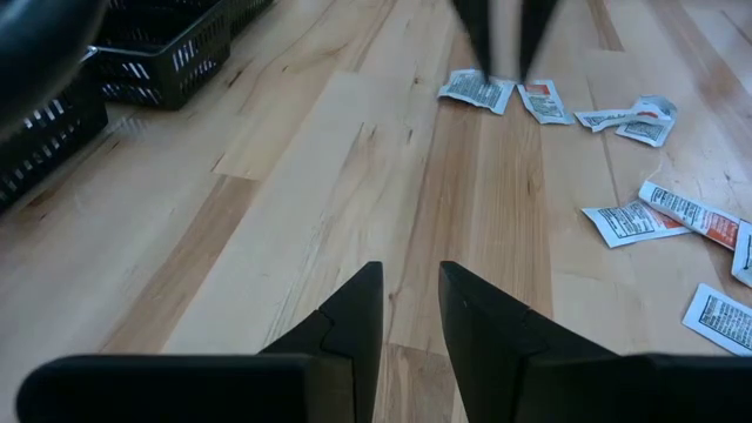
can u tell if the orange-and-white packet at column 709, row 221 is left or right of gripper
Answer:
right
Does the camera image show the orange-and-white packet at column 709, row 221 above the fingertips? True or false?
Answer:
true
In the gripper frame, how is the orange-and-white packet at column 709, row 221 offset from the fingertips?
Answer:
18.7 cm to the right / 2.5 cm down / 11.4 cm forward
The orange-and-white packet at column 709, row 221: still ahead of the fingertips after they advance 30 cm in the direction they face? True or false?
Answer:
false
